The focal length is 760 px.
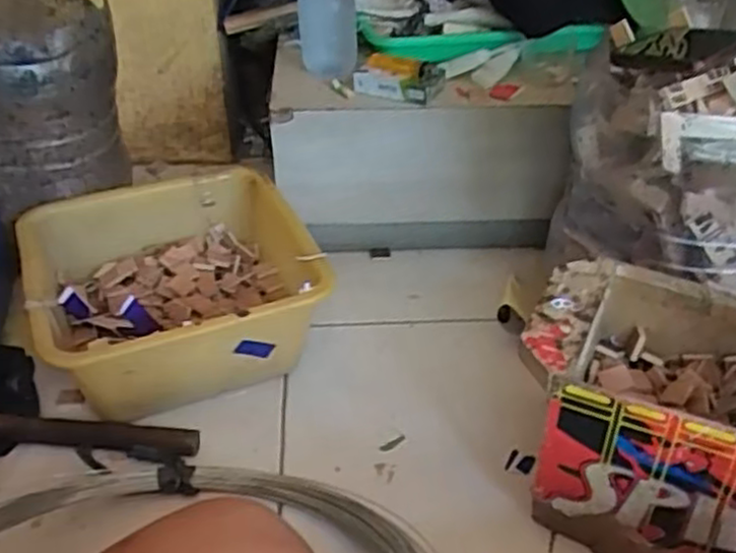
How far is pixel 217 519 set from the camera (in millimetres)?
471

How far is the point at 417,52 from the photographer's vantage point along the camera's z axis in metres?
0.899

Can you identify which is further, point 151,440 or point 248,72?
point 248,72

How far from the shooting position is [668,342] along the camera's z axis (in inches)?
25.81

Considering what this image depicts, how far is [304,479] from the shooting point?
678 mm

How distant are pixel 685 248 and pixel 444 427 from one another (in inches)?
10.94

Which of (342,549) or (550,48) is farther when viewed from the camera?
(550,48)

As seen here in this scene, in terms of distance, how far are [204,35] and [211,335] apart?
0.517 metres

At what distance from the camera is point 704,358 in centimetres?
65.0

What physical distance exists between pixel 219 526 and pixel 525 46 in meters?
0.672

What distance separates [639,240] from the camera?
774 mm

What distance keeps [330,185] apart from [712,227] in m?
0.423

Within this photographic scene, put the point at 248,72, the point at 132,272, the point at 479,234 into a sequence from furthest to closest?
the point at 248,72 → the point at 479,234 → the point at 132,272

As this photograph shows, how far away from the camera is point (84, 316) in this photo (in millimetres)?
777

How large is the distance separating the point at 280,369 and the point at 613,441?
35.2cm

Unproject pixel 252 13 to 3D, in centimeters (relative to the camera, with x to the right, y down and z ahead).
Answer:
(-15.8, -35.9, 103.6)

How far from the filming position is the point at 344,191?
907mm

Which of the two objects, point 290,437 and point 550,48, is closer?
point 290,437

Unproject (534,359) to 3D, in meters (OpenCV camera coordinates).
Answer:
(0.122, 0.060, 0.555)

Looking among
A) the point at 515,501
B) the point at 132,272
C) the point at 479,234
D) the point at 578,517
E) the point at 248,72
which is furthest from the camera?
the point at 248,72

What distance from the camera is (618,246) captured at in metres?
0.780

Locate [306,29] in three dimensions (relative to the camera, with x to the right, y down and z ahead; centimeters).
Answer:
(-7.5, -30.0, 92.3)

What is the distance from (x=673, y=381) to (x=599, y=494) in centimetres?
13.0
